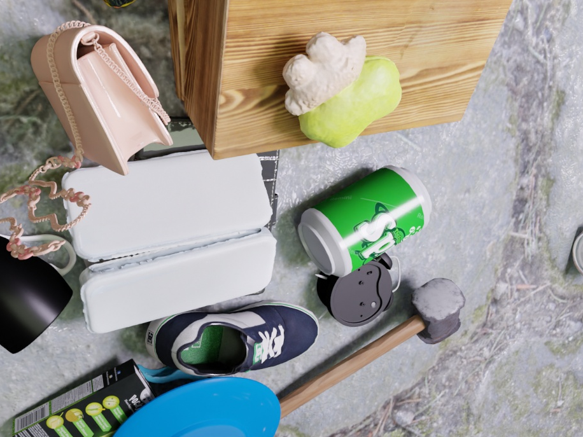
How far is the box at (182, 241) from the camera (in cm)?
59.1
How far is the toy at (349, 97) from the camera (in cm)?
47.7
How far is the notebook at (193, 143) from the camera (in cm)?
64.5
